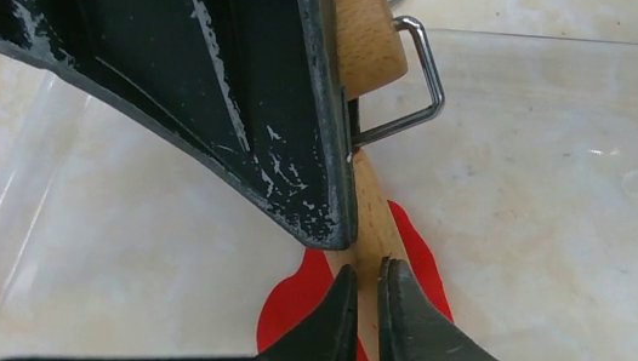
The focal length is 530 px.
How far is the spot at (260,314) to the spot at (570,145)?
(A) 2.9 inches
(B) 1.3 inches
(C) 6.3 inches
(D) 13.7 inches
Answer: (C) 6.3 inches
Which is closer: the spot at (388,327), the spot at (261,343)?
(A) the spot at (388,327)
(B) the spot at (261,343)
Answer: (A) the spot at (388,327)
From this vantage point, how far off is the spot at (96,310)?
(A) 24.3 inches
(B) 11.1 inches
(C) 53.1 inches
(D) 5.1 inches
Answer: (B) 11.1 inches
